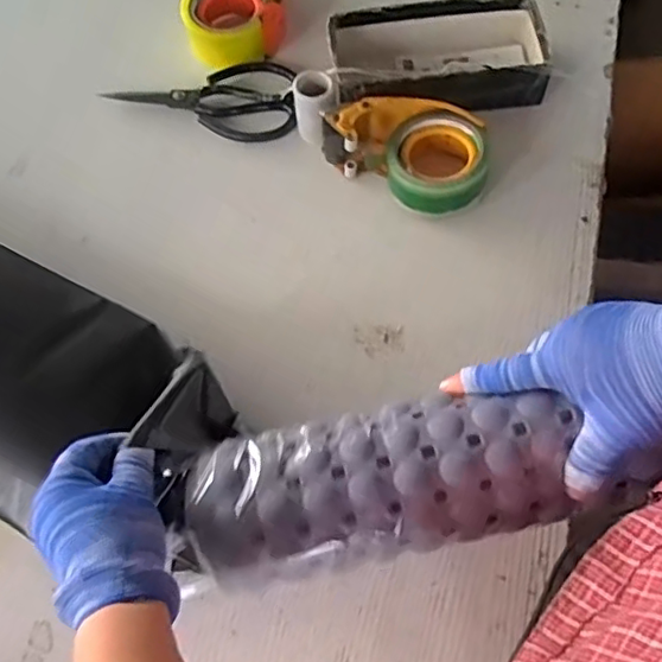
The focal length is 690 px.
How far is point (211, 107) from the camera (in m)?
0.719
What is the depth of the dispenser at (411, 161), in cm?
66.7
